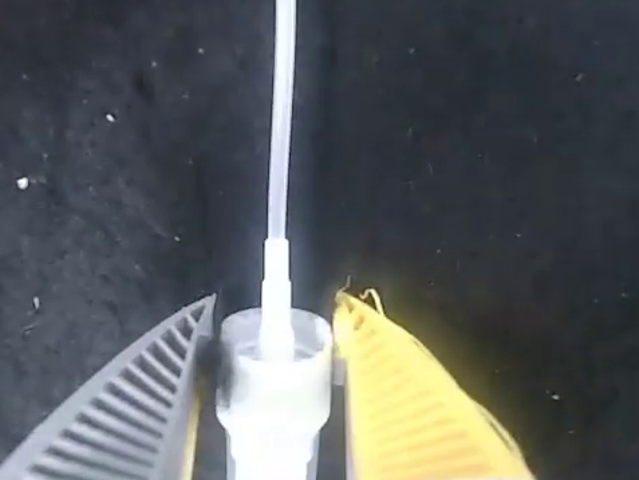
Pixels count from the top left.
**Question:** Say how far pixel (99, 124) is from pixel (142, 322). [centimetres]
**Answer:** approximately 4.7 centimetres

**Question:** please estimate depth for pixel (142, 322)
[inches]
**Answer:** approximately 5.7 inches

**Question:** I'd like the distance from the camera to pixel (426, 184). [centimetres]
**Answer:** approximately 13.5 centimetres

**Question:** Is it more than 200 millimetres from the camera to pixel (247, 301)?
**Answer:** no

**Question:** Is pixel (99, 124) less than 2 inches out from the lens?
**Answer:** no

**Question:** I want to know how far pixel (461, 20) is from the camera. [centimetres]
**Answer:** approximately 12.8 centimetres

